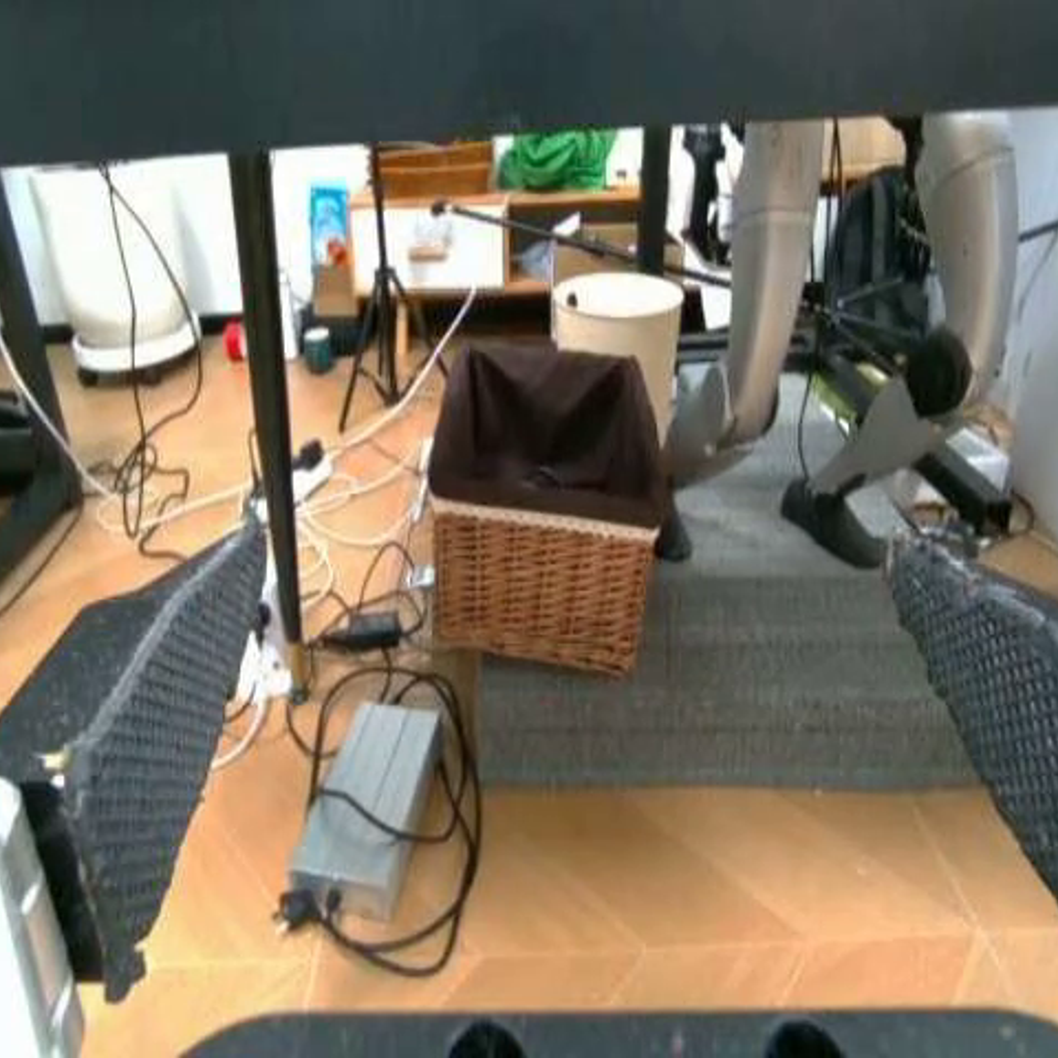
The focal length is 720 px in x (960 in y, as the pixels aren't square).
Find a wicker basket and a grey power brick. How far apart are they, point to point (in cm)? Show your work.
Wicker basket: pixel (532, 585), depth: about 97.3 cm
Grey power brick: pixel (384, 765), depth: about 99.8 cm
Offset in the image plane: about 28.2 cm
Depth offset = 99.8 - 97.3 = 2.5 cm
Distance = sqrt(offset in the image plane^2 + depth offset^2) = sqrt(28.2^2 + 2.5^2) = 28.3 cm
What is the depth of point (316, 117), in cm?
16.1
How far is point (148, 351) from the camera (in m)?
2.228
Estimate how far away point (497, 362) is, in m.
1.260
